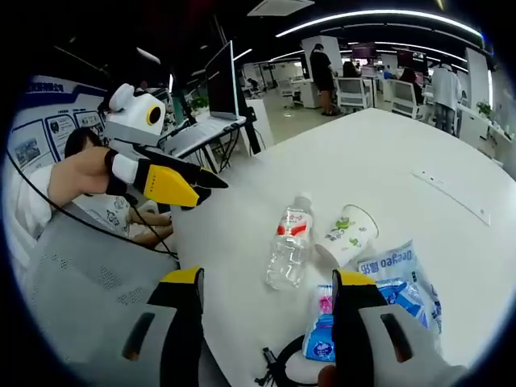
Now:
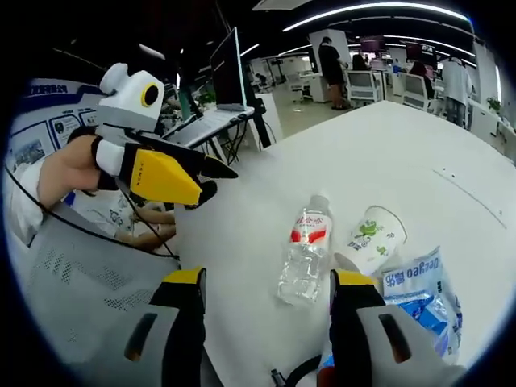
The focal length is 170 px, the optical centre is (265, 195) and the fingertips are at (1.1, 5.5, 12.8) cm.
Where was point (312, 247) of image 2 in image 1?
[295, 240]
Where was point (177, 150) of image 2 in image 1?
[179, 164]
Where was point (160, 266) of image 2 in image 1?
[160, 262]
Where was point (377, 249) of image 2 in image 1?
[350, 240]
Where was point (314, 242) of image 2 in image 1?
[297, 234]
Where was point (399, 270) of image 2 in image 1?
[373, 260]
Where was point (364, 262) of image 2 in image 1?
[339, 251]
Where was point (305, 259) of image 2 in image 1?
[288, 248]
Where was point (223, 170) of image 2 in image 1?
[217, 181]
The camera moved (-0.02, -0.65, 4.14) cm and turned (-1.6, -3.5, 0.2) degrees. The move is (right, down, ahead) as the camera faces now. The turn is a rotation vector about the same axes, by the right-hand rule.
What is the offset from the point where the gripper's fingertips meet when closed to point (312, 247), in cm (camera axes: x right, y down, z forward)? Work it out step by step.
Same point in image 1: (295, 240)
Lens distortion: too large to triangulate
Depth ≈ 18.5 cm
Right of the camera ≈ 5.3 cm
Down from the camera ≈ 6.0 cm
Offset = (right, down, depth) - fingertips = (5.3, 6.0, 18.5) - (1.1, 5.5, 12.8) = (4.2, 0.5, 5.7) cm
If I closed now, would that point be between the fingertips? no
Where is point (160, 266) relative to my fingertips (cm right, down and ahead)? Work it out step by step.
Same point in image 1: (160, 262)
Lens distortion: noticeable, but triangulation still works here
Corrected for the turn = (160, 262) rotated by (1.6, 3.5, -0.2) degrees = (175, 255)
Disparity in x = 175 - 160 = 15 px
Pixels from centre = 175 - 265 = -90 px
Depth = (focal length × move right - pixels from centre × move ahead) / disparity = (170 × (-0.02) - (-90) × 4.14) / 15 = (-3.4 - (-372.6)) / 15 = 369.2 / 15 = 24.6 cm
Right of the camera ≈ -19.1 cm
Down from the camera ≈ 12.8 cm
Offset = (right, down, depth) - fingertips = (-19.1, 12.8, 24.6) - (1.1, 5.5, 12.8) = (-20.2, 7.3, 11.8) cm
If I closed now, would that point be between the fingertips? no
